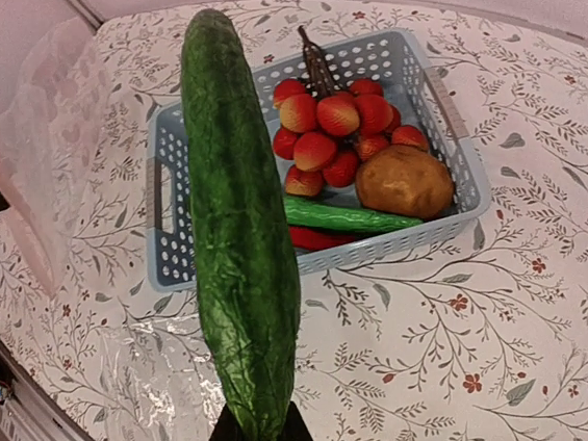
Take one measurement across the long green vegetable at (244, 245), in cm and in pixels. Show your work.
Actual size ≈ 2.5 cm
Edge pixels: (195, 250), (291, 242)
Size in pixels = sqrt((291 - 195)^2 + (250 - 242)^2) = 96 px
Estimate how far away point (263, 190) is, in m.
0.093
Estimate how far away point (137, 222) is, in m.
0.445
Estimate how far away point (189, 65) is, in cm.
12.5
